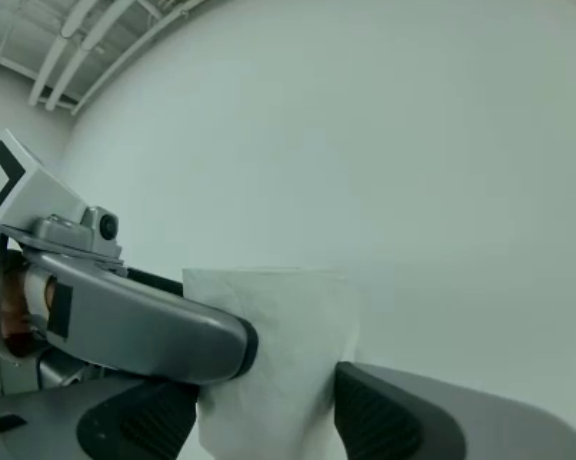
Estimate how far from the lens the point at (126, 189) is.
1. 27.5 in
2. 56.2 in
1.
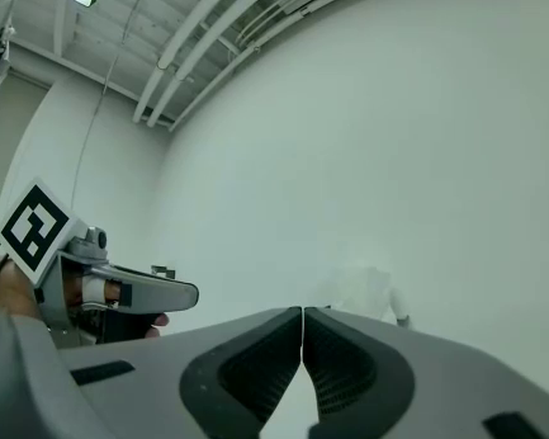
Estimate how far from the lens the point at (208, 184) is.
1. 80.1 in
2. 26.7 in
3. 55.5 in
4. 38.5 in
4.
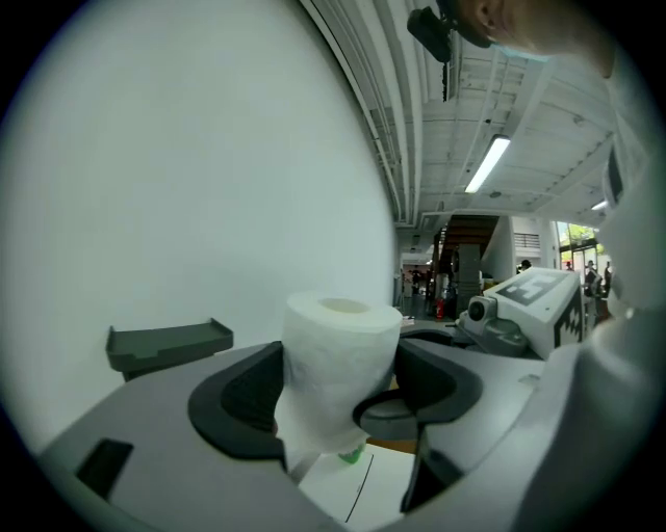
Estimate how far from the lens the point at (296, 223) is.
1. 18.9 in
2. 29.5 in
1.
